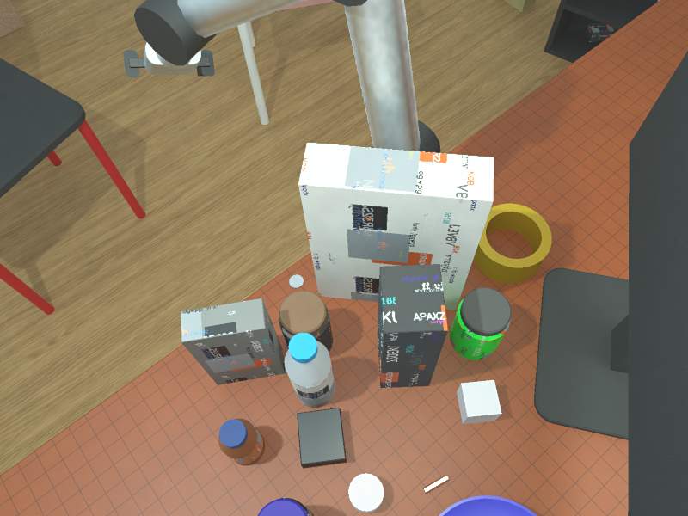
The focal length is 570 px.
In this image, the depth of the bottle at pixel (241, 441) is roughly 63.2 cm.
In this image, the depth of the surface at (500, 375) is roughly 74.7 cm.
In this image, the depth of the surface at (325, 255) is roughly 69.9 cm.
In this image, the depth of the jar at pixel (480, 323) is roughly 67.4 cm.
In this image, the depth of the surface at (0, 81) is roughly 142.7 cm.
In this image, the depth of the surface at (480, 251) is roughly 78.8 cm.
